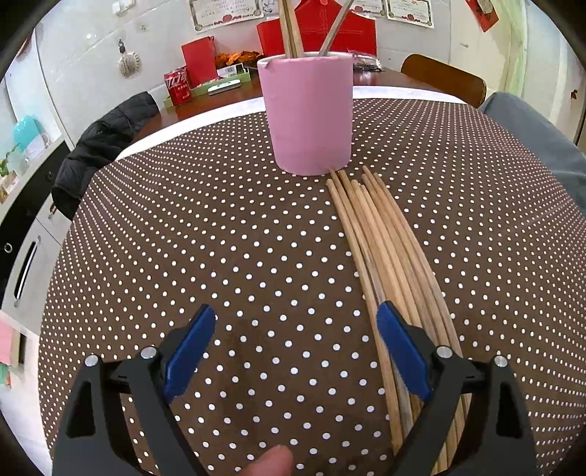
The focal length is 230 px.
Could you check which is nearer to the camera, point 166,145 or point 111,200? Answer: Point 111,200.
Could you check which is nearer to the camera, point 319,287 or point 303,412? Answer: Point 303,412.
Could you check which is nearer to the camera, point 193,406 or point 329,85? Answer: Point 193,406.
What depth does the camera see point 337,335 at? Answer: 0.119 m.
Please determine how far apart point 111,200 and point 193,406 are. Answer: 0.291 m.
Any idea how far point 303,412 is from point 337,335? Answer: 0.048 m.
